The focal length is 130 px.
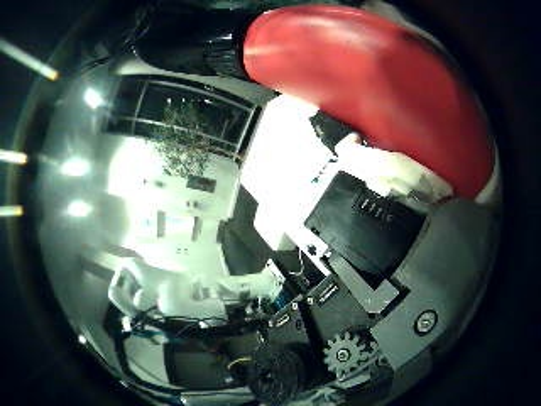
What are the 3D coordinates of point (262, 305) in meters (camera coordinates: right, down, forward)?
(-0.025, 0.501, 0.501)

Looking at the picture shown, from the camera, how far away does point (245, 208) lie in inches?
111.93

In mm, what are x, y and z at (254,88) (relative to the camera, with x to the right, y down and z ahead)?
(-273, -2204, 2025)

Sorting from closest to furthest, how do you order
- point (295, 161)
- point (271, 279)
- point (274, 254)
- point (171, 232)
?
point (271, 279), point (295, 161), point (274, 254), point (171, 232)

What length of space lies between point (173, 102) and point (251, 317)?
4322 millimetres

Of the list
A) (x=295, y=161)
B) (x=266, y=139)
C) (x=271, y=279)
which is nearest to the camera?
(x=271, y=279)

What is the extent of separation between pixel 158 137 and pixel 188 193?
5.270 ft

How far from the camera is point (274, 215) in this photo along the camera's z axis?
0.703 meters

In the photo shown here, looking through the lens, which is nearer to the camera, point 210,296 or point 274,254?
point 210,296

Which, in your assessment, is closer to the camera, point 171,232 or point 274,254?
point 274,254

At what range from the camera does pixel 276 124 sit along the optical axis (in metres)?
0.916

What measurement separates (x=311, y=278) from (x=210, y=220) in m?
3.980

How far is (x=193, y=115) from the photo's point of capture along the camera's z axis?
1654 mm

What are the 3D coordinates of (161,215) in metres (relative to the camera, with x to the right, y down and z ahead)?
(-3.075, 0.454, 3.007)

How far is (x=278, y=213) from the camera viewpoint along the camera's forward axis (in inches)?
26.83

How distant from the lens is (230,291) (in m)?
0.385

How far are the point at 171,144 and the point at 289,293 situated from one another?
2465mm

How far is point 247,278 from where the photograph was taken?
1.522 ft

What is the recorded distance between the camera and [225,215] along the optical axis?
11.986ft

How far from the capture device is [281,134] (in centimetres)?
81.5

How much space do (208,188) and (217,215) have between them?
83.7 centimetres

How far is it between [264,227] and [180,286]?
45.35 inches

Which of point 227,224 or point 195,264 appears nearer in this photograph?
point 195,264
